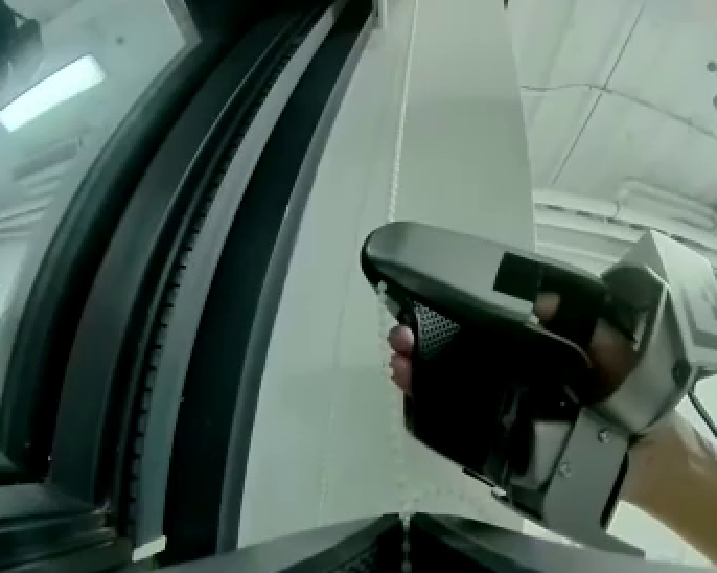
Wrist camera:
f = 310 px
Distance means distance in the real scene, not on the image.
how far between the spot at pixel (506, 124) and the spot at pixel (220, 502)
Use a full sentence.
The segment joining the spot at pixel (506, 124) and the spot at pixel (220, 502) has a length of 47.7cm.
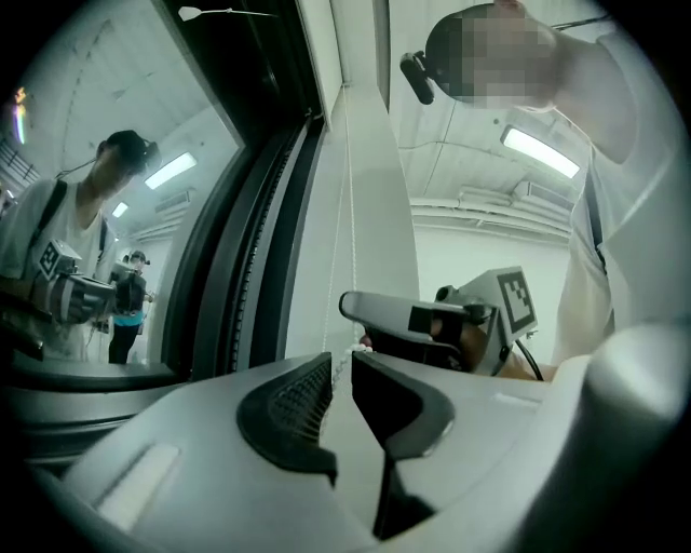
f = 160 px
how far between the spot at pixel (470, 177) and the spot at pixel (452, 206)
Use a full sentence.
The segment joining the spot at pixel (470, 177) and the spot at pixel (452, 206) has a length of 48.1cm.
